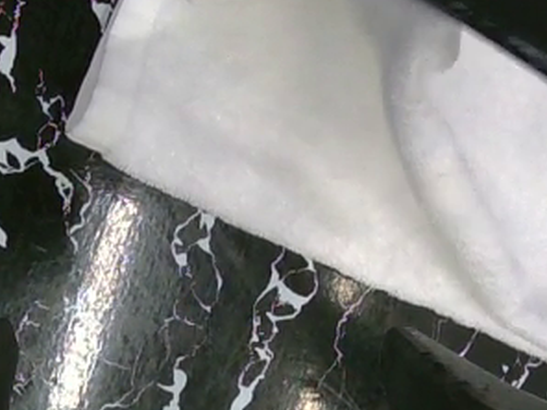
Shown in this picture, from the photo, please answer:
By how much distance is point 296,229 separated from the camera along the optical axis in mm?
323

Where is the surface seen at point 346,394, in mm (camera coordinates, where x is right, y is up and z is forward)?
(35, -93, 353)

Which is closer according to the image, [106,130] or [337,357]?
[106,130]

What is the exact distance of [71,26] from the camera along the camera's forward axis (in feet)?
0.934

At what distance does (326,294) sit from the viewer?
1.126ft

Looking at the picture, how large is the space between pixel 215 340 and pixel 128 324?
41mm

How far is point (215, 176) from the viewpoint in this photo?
0.311m

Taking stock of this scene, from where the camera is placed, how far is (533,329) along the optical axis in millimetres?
368

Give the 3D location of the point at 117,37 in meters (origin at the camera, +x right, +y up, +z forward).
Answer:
(-0.063, 0.067, 0.289)

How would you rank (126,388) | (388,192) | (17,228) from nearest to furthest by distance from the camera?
(17,228), (126,388), (388,192)

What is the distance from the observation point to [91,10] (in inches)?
11.32

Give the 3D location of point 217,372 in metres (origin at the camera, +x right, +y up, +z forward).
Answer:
(-0.026, -0.076, 0.323)

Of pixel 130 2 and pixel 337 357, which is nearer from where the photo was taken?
pixel 130 2

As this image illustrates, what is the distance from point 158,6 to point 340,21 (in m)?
0.083

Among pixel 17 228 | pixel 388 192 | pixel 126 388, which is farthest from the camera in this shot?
pixel 388 192

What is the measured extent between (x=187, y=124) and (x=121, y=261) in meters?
0.064

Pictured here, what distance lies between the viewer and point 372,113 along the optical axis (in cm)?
33.5

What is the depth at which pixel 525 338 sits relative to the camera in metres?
0.370

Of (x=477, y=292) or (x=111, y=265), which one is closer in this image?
(x=111, y=265)

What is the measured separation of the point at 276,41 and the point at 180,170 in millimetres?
69

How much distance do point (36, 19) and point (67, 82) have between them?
0.027m

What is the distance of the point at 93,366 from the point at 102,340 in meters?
0.012

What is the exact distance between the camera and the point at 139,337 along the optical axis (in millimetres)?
307
